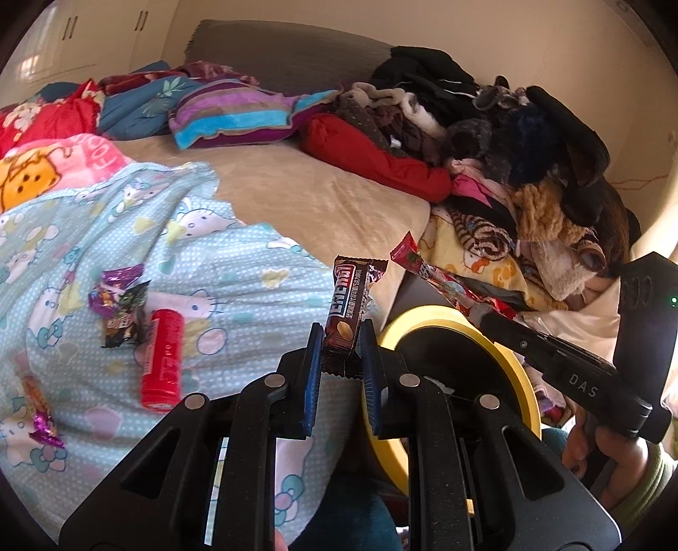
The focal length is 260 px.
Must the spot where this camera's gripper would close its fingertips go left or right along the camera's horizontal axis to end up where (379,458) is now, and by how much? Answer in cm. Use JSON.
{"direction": "right", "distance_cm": 3.4}

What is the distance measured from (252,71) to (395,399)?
5.919ft

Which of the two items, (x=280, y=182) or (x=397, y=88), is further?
(x=397, y=88)

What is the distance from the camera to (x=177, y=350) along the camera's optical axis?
0.602ft

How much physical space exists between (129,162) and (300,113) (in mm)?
547

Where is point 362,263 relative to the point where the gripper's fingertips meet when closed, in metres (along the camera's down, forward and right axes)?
(-0.038, 0.014, 0.014)

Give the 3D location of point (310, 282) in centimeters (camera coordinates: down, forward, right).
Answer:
(1.5, 31.3, -3.4)

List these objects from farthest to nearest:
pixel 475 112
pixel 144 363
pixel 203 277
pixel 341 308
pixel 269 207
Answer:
pixel 475 112 > pixel 269 207 > pixel 203 277 > pixel 144 363 > pixel 341 308

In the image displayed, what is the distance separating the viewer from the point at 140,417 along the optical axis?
0.437ft

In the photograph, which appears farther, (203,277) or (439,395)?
(203,277)

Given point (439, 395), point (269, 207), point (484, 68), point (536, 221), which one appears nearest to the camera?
point (439, 395)

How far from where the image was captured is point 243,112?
1.910 ft

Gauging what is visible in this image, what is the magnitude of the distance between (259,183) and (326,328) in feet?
1.52

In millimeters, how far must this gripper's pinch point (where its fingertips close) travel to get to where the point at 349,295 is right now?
23

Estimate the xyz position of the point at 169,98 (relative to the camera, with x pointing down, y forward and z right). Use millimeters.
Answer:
(-545, 562, -537)

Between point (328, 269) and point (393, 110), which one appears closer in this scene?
point (328, 269)

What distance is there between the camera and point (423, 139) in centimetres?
80.7

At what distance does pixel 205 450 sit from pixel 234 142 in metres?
0.73

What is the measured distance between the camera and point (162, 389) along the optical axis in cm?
14.7

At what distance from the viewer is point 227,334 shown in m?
0.23

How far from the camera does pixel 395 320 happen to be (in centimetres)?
28.0

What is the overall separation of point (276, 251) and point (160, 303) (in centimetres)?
16.0

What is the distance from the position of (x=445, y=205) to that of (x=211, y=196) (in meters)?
0.77

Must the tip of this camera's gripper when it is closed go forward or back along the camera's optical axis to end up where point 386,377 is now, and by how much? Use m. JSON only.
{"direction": "back", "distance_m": 0.050}

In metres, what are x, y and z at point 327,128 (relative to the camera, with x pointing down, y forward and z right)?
(-0.420, 0.695, -0.033)

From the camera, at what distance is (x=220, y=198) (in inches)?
16.42

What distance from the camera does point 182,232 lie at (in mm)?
303
